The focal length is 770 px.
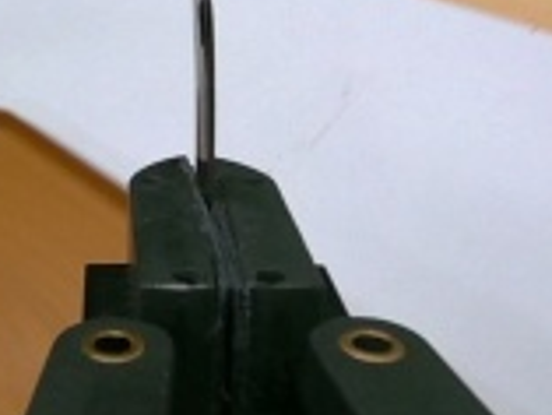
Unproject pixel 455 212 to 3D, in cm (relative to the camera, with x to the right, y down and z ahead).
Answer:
(7.3, 0.2, 34.2)

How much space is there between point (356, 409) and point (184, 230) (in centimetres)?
3.5

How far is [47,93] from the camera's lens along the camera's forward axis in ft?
1.399

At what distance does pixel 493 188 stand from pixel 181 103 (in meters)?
0.161

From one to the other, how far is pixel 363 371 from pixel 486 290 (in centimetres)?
25.3

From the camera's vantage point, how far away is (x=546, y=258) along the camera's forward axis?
1.059ft

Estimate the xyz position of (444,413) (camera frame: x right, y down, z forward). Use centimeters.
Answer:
(1.3, 1.7, 6.6)

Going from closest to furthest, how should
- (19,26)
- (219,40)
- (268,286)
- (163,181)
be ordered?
1. (268,286)
2. (163,181)
3. (219,40)
4. (19,26)

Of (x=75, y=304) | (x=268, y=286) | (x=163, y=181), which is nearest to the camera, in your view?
(x=268, y=286)

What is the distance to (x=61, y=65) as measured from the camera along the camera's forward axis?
446mm

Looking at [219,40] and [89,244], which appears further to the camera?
[219,40]

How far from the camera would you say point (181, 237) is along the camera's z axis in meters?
0.091

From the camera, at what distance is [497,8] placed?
474 millimetres

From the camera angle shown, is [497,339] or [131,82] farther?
[131,82]

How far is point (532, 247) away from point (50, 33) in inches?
12.19

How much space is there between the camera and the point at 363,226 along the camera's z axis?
34.0 cm

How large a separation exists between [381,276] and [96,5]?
28.3 cm

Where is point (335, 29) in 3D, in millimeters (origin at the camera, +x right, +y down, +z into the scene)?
(32, -101, 444)

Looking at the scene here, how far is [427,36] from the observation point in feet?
1.411

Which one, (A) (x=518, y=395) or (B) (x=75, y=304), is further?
(B) (x=75, y=304)

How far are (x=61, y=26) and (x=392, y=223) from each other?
261 millimetres

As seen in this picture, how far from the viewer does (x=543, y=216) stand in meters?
0.338

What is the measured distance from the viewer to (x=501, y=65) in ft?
1.341
